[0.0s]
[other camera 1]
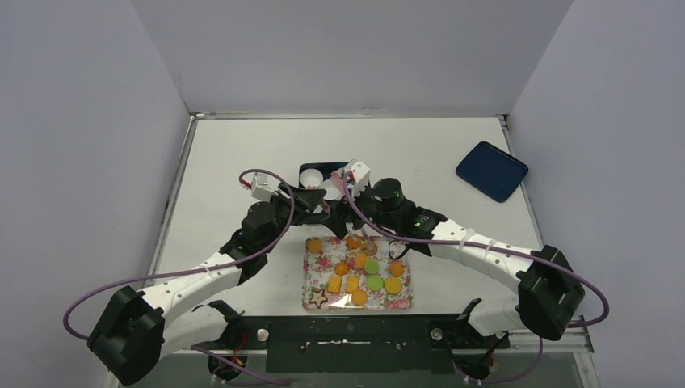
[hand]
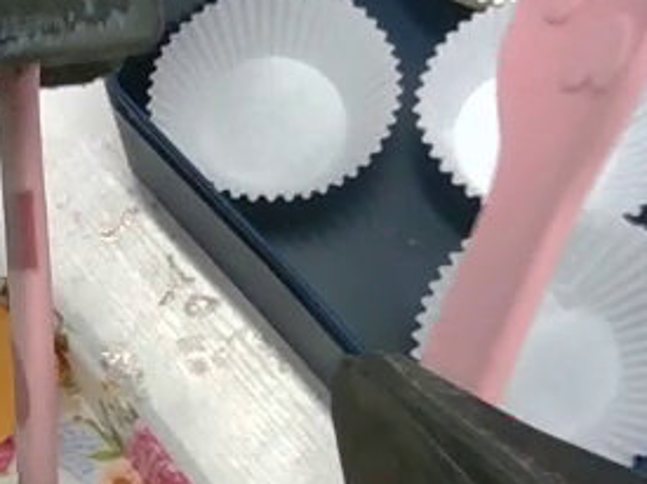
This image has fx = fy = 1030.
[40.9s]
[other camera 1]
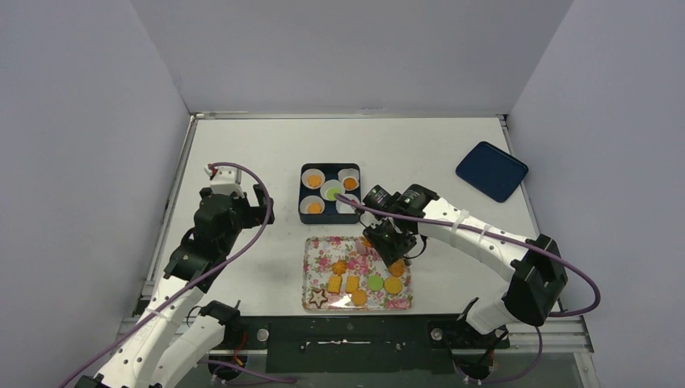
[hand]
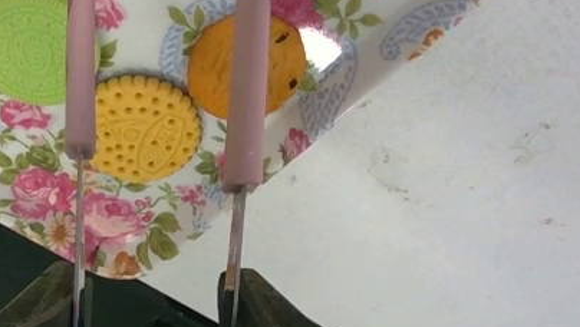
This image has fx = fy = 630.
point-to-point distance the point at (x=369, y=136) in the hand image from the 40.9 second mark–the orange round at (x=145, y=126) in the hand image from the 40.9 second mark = 3.6 in
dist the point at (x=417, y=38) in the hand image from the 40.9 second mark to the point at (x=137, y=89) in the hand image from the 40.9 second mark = 3.8 in
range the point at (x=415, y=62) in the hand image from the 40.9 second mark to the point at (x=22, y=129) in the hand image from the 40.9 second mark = 6.0 in
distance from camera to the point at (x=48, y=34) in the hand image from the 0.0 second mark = 4.4 in
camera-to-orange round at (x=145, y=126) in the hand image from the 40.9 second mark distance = 9.1 in
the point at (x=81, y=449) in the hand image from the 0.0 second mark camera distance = 12.2 in
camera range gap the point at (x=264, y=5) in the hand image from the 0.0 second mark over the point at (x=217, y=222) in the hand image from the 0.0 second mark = 2.0 in
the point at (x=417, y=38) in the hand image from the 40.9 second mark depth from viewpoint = 8.7 in
